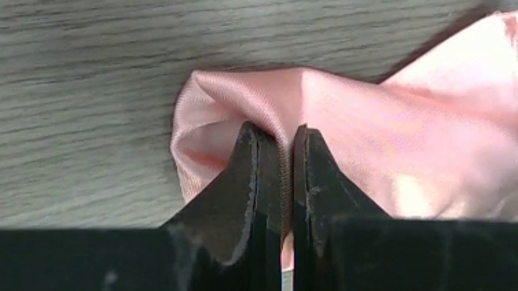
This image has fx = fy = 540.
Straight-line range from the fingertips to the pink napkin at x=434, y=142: 6 cm.
